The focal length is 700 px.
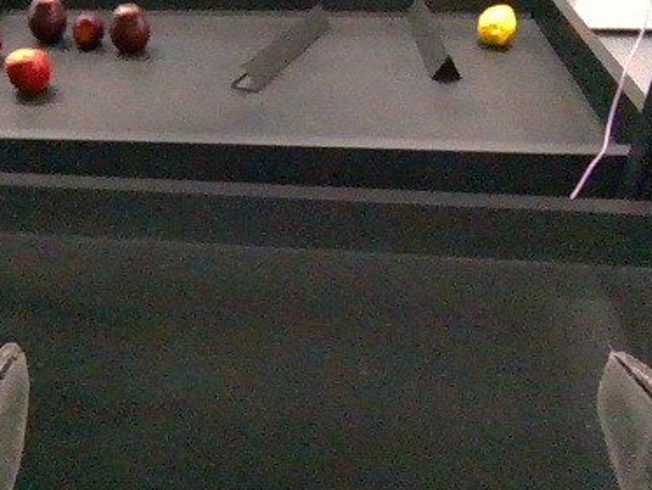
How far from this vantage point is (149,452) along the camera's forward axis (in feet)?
1.844

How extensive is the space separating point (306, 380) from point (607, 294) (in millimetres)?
334

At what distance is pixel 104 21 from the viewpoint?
52.97 inches

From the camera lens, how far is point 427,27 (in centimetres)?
128.2

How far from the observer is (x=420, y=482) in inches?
21.94

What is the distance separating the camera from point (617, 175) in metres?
0.831

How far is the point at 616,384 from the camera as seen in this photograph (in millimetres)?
104

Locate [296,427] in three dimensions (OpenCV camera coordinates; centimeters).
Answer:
(-2.6, 15.4, 59.3)

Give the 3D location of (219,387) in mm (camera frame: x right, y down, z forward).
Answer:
(-96, 128, 623)

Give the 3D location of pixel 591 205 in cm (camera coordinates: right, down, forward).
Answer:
(27.8, -4.2, 76.1)

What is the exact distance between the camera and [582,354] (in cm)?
67.9

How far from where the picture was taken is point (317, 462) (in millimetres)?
566

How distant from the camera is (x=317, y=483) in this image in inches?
21.71
